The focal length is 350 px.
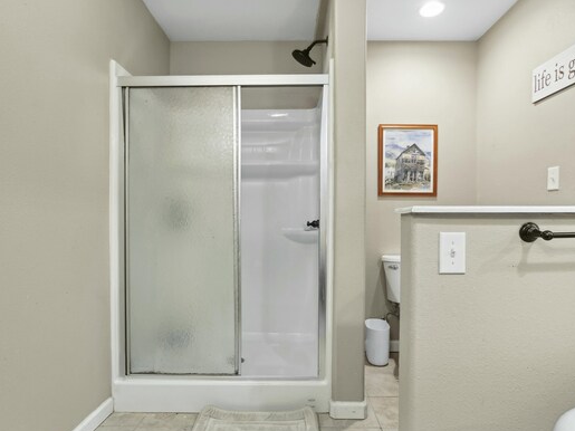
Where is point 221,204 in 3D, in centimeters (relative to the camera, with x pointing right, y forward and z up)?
(-36, 191, 6)

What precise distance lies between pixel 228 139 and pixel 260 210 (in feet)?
3.52

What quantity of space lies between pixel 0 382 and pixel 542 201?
8.86 feet

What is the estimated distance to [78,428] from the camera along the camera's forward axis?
157 centimetres

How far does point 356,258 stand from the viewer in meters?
1.78

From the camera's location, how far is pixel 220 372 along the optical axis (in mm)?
1900

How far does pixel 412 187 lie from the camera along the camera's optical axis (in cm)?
270

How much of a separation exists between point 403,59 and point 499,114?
32.4 inches

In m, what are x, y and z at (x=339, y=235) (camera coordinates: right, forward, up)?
(0.27, 1.78, -0.10)

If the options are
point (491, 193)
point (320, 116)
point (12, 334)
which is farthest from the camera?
point (491, 193)

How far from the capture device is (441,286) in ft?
3.47

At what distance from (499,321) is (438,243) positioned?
1.01 ft

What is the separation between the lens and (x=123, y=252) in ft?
6.26

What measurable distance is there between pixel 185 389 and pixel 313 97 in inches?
74.4

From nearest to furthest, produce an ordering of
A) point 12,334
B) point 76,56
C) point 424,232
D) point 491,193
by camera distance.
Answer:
point 424,232 → point 12,334 → point 76,56 → point 491,193

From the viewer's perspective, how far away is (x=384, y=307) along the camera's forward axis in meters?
2.71

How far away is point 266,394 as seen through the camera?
6.01 feet

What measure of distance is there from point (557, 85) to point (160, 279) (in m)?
2.42

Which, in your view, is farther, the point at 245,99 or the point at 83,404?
the point at 245,99

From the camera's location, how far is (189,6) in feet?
7.60

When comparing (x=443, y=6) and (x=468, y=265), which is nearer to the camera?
(x=468, y=265)

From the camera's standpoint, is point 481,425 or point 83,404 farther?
point 83,404

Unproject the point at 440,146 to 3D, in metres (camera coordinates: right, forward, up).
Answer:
(1.20, 2.72, 0.54)
